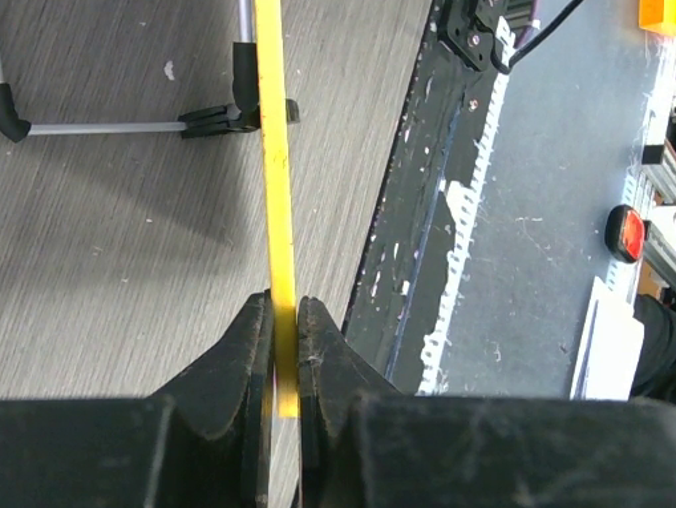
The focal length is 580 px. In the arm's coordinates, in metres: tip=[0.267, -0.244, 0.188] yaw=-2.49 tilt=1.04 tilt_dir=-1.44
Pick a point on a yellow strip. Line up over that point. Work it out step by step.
Yellow strip: at (278, 234)
Spot straight below the gripper: (57, 268)
Error right in the picture ~ -0.012 m (as if seen from straight overhead; perspective puts the point's pixel right of the landing spot)
Error up in the picture ~ 0.019 m
Picture right, in the arm's axes = (cos(yaw), sin(yaw)) = (cos(-2.49), sin(-2.49)) = (-0.795, -0.606)
Picture up, in the arm's axes = (-sin(yaw), cos(yaw)) = (0.606, -0.795)
Move = error right * picture right + error up * picture up = -0.012 * (-0.795, -0.606) + 0.019 * (0.606, -0.795) = (0.021, -0.008) m
Goal = tip + move = (0.267, -0.244) + (0.021, -0.008) = (0.288, -0.252) m
Distance to move = sqrt(0.021**2 + (-0.008)**2) = 0.022 m
Already lined up (within 0.02 m)? 0.022 >= 0.02, so no
